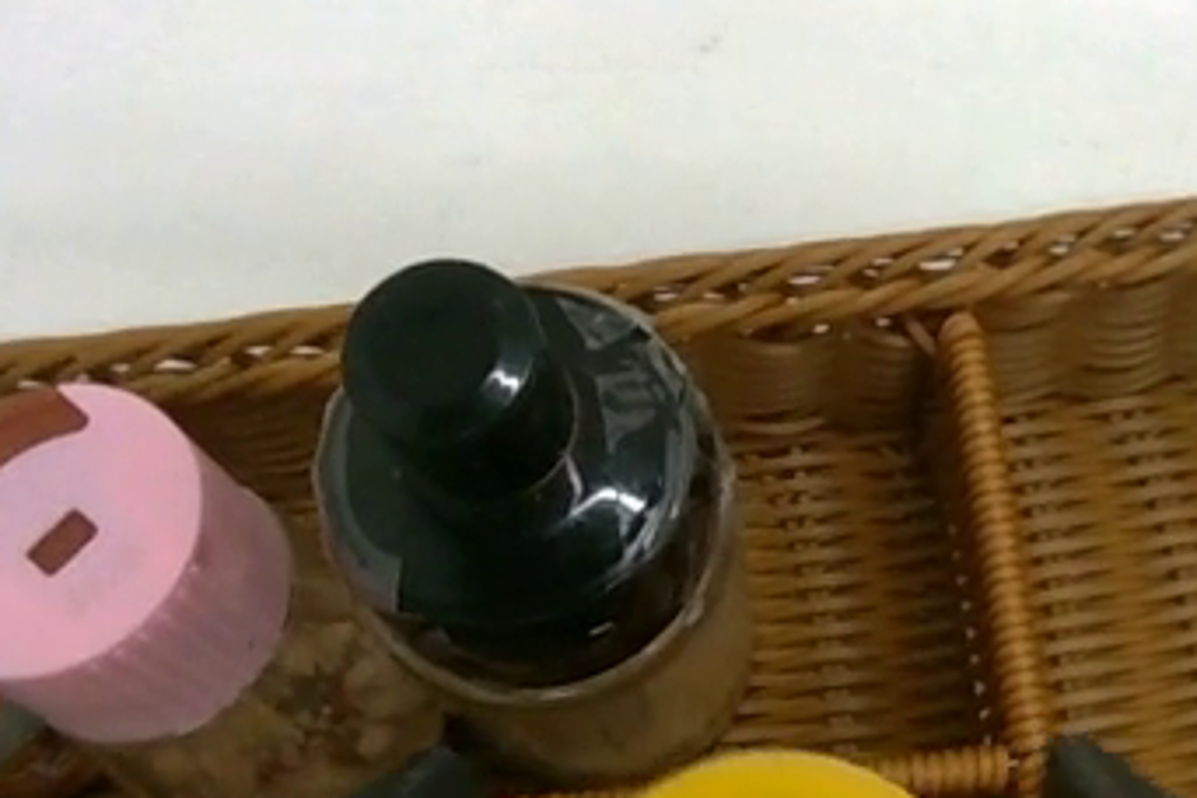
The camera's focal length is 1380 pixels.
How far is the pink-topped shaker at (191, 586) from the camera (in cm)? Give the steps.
Physical span ≈ 4.4 cm
Edges: (64, 730), (264, 505)
Apparent span = √((264 − 64)² + (730 − 505)²) = 301 px
Depth = focal length × physical span ÷ apparent span = 1380 × 4.4 ÷ 301 = 20.2 cm
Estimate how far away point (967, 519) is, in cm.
26.3
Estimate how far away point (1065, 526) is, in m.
0.306
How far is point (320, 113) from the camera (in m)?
0.357
